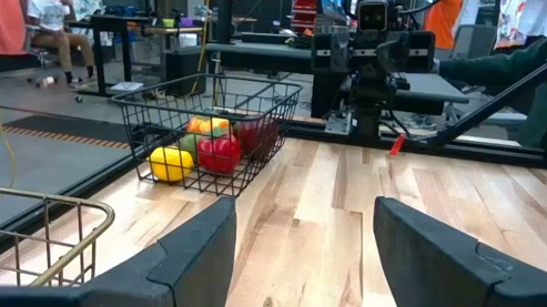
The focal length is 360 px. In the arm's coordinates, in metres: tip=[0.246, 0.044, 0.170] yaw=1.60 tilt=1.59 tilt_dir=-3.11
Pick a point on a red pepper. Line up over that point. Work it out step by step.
Red pepper: at (218, 149)
Spot straight below the gripper: below the picture
Error right in the picture ≈ -0.087 m
Error up in the picture ≈ 0.419 m
Picture right, in the arm's axes = (cos(yaw), sin(yaw)) = (cos(1.60), sin(1.60)) = (-0.029, 1.000)
Picture up, in the arm's axes = (-sin(yaw), cos(yaw)) = (-1.000, -0.029)
Move = error right × picture right + error up × picture up = -0.087 × (-0.029, 1.000) + 0.419 × (-1.000, -0.029) = (-0.416, -0.099) m
Target = tip + move = (0.246, 0.044) + (-0.416, -0.099) = (-0.170, -0.055) m
Length of the move = √((-0.416)² + (-0.099)²) = 0.428 m
Lined up already (within 0.02 m)? 0.428 ≥ 0.02, so no
